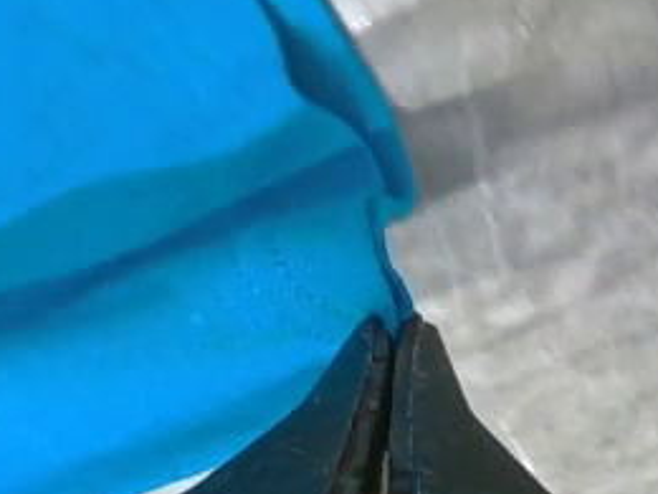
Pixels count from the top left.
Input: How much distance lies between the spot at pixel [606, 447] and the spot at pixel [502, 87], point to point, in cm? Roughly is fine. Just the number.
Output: 9
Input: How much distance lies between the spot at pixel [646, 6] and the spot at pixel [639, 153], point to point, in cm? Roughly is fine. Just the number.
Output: 3
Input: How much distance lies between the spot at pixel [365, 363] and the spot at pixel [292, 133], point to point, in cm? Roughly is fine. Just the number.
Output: 7
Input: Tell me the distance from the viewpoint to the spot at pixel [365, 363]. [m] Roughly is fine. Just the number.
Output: 0.12
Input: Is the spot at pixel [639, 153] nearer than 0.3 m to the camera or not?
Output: Yes
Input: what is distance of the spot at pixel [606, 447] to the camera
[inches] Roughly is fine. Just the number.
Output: 8
